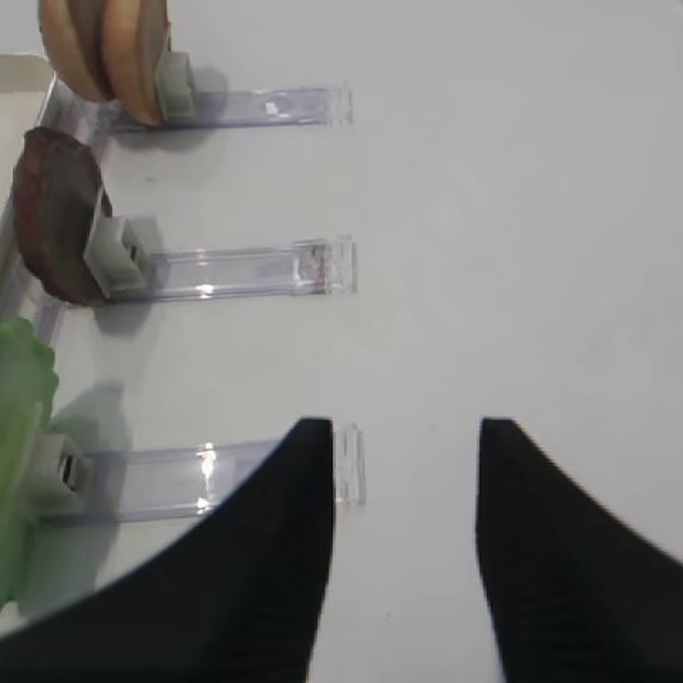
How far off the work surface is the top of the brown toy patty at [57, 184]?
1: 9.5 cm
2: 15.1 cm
1

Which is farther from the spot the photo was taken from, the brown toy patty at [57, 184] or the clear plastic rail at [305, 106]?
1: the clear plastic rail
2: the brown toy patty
1

